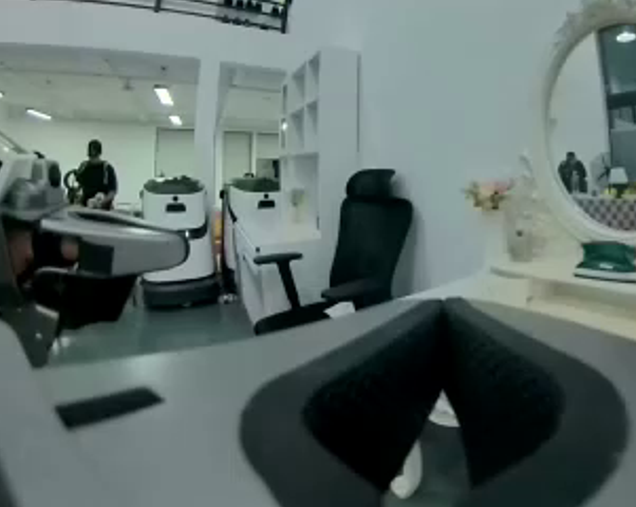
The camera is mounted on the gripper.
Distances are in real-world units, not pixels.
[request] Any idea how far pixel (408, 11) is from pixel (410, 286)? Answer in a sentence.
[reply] Pixel (410, 286) lies at a distance from pixel (408, 11) of about 138 cm.
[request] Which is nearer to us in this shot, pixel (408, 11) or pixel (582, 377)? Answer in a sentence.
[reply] Of pixel (408, 11) and pixel (582, 377), nearest the camera position is pixel (582, 377).
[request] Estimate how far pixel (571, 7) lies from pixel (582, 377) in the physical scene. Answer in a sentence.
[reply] The distance of pixel (582, 377) from pixel (571, 7) is about 102 cm.
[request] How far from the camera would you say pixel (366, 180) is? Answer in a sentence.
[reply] Seen from the camera, pixel (366, 180) lies at a depth of 161 cm.
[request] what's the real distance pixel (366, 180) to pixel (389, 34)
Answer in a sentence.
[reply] The distance from pixel (366, 180) to pixel (389, 34) is 82 cm.
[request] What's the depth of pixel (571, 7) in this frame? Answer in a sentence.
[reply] From the lens, pixel (571, 7) is about 50 cm away.
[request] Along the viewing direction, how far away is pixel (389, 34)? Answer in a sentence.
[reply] From where the picture was taken, pixel (389, 34) is about 142 cm away.
